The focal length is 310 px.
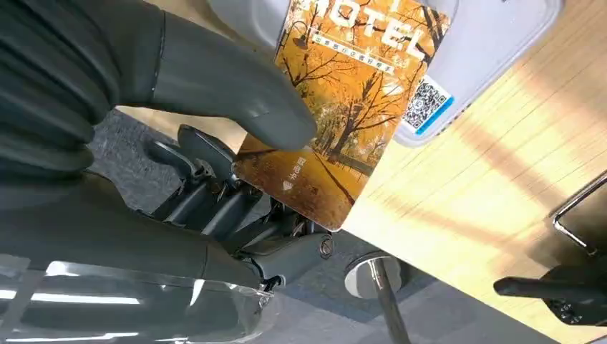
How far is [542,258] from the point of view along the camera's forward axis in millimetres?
267

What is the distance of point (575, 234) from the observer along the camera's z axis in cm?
24.9

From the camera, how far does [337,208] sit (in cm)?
13.1
